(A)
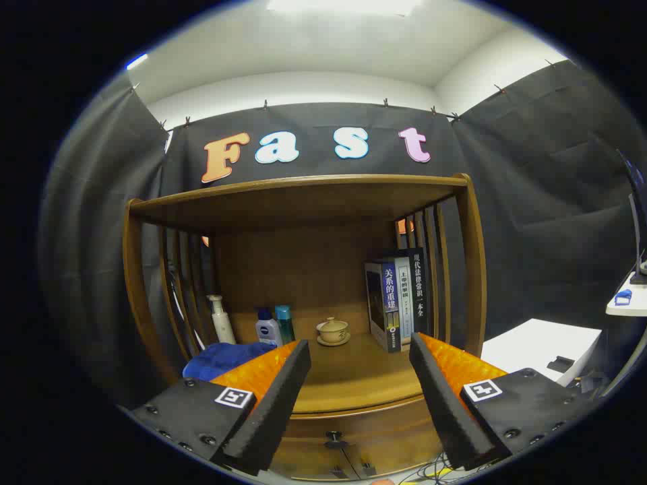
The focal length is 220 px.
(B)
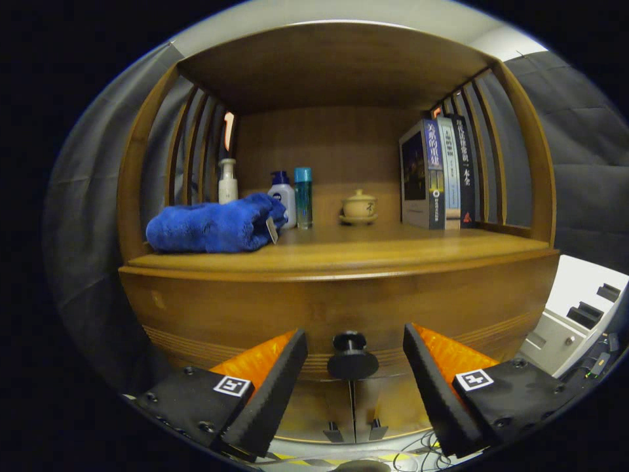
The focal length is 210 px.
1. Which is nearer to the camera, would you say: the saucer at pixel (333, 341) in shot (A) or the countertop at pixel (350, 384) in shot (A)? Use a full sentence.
Of the saucer at pixel (333, 341) in shot (A) and the countertop at pixel (350, 384) in shot (A), nearest the camera position is the countertop.
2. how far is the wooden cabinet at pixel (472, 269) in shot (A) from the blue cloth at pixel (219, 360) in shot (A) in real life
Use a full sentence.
In the real scene, the blue cloth at pixel (219, 360) in shot (A) and the wooden cabinet at pixel (472, 269) in shot (A) are separated by 54.2 cm, point to point.
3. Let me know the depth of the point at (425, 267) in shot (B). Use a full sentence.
The distance from the camera to the point at (425, 267) in shot (B) is 15.4 cm.
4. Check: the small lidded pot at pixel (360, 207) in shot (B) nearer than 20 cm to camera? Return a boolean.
False
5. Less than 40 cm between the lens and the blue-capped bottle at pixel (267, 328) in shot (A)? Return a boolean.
False
